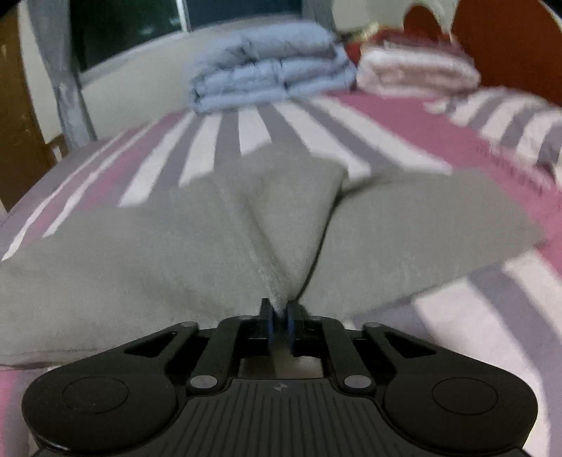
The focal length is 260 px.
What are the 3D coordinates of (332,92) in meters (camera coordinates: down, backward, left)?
(-0.468, -0.704, -0.154)

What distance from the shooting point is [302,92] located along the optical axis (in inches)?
27.47

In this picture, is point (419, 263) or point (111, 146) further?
point (111, 146)

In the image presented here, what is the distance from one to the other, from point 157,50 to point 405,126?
4.996 ft

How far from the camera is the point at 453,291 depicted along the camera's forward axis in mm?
155

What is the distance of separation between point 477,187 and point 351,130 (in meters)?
0.250

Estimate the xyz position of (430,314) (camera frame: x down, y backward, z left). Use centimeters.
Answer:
(4.5, -14.6, -9.6)

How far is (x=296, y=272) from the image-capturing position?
162 millimetres

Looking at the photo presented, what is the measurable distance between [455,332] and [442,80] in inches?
35.63

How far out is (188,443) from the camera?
0.036m

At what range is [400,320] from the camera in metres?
0.148

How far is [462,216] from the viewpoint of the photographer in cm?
20.8

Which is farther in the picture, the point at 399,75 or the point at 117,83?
the point at 117,83

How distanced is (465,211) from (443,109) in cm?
49.4

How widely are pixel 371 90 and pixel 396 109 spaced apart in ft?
0.721

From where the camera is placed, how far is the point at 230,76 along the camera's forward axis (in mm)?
659

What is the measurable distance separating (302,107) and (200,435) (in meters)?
0.669

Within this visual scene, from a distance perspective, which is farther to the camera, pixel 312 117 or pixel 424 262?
pixel 312 117

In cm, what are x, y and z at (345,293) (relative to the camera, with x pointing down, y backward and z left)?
(2.9, -15.2, -3.8)

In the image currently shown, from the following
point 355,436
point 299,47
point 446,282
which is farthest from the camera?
point 299,47

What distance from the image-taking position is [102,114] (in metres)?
1.225

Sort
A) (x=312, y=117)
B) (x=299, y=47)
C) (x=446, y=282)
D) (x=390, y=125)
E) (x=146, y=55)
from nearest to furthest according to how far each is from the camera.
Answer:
(x=446, y=282) < (x=390, y=125) < (x=312, y=117) < (x=299, y=47) < (x=146, y=55)

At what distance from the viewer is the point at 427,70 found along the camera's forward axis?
0.614 meters
